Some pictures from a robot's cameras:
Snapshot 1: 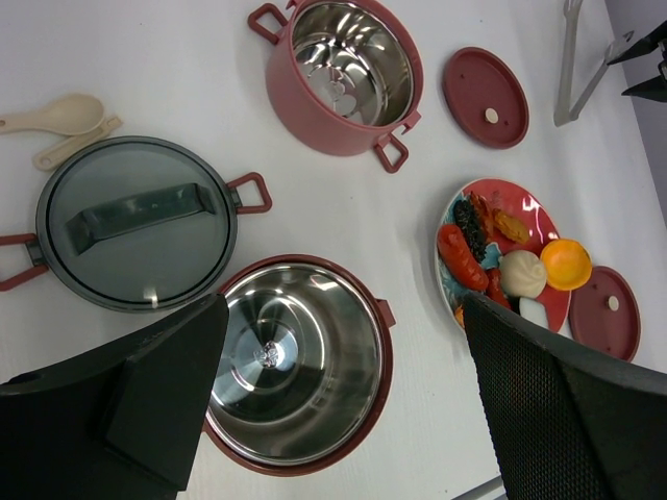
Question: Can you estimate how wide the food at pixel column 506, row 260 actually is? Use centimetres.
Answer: About 5.2 cm

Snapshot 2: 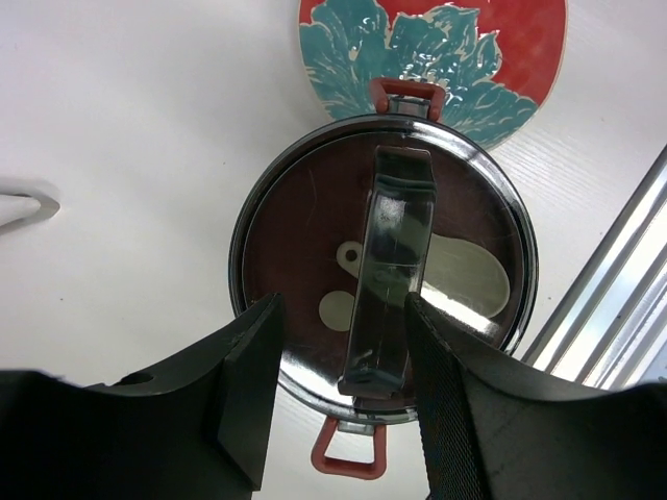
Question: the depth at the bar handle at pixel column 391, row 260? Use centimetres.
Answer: About 14.9 cm

